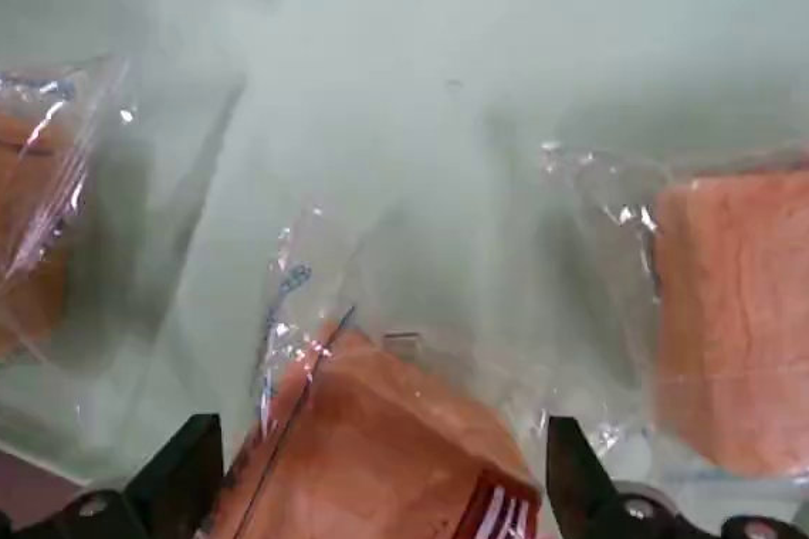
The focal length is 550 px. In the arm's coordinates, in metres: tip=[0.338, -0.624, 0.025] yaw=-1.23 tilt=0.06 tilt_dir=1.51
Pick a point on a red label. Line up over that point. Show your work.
Red label: at (497, 528)
Where the gripper would land: (387, 424)
Error right in the image ≈ 0.029 m
Error up in the image ≈ -0.008 m
Image right, in the arm's axes = (cos(yaw), sin(yaw)) = (cos(-1.23), sin(-1.23)) = (0.334, -0.942)
Image up, in the arm's axes = (-sin(yaw), cos(yaw)) = (0.942, 0.334)
Move = error right × image right + error up × image up = 0.029 × (0.334, -0.942) + (-0.008) × (0.942, 0.334) = (0.002, -0.030) m
New position = tip + move = (0.338, -0.624) + (0.002, -0.030) = (0.340, -0.654) m
Length of the move = √(0.002² + (-0.030)²) = 0.030 m
Lined up already (within 0.02 m)? 0.030 ≥ 0.02, so no
